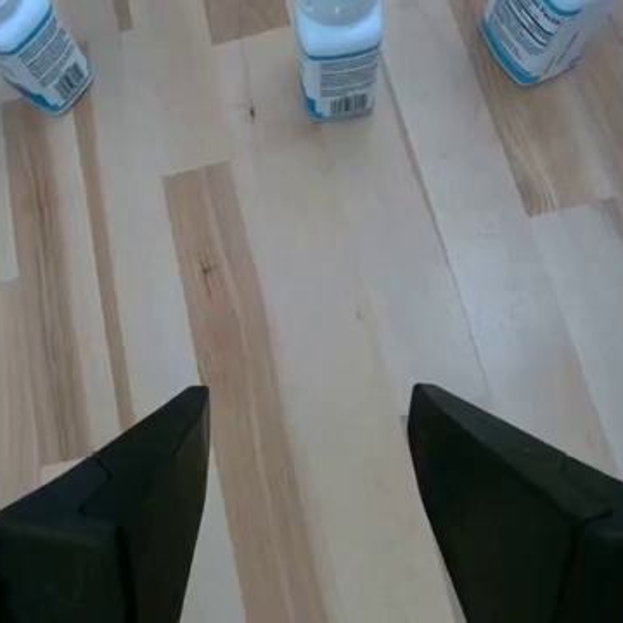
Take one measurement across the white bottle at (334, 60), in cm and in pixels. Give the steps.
True size ~ 3.5 cm
Endpoints: (301, 60), (378, 60)
Size in pixels = 378 - 301 = 77 px
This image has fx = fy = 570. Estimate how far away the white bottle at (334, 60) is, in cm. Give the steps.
Distance = focal length * true size / size in pixels = 570 * 3.5 / 77 = 25.9 cm
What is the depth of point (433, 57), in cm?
30.4
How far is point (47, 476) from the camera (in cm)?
27.6
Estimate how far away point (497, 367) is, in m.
0.26
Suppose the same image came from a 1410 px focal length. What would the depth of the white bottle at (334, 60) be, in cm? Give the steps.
Distance = focal length * true size / size in pixels = 1410 * 3.5 / 77 = 64.1 cm
